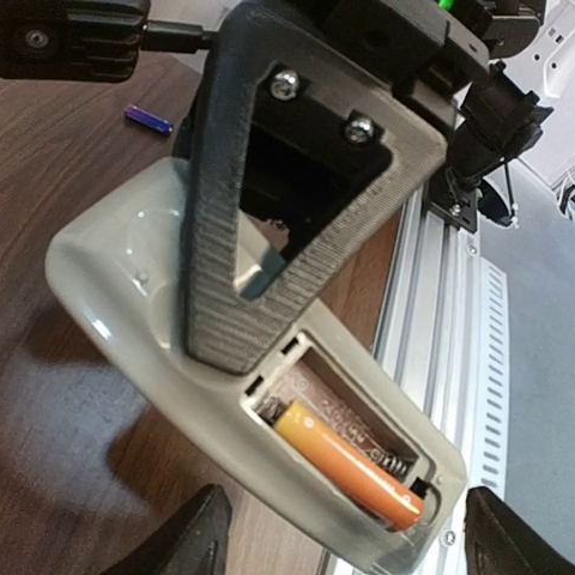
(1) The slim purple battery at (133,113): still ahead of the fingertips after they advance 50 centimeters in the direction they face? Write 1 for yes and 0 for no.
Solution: 0
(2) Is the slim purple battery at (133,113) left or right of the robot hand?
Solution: left
